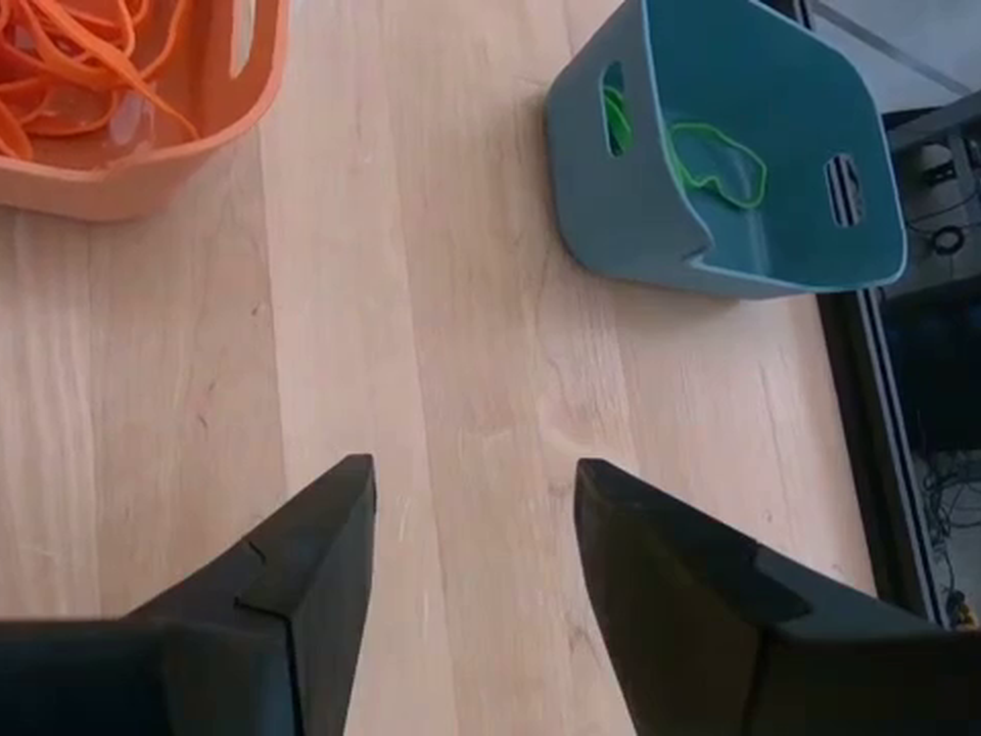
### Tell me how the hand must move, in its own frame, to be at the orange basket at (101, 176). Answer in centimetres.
Move 7.2 cm left, 4.6 cm up and 3.7 cm forward.

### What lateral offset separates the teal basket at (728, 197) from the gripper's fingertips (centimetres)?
Just about 13.5 cm right.

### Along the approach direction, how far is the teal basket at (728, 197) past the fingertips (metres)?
Approximately 0.225 m.

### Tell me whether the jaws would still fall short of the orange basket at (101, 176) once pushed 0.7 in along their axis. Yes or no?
Yes.

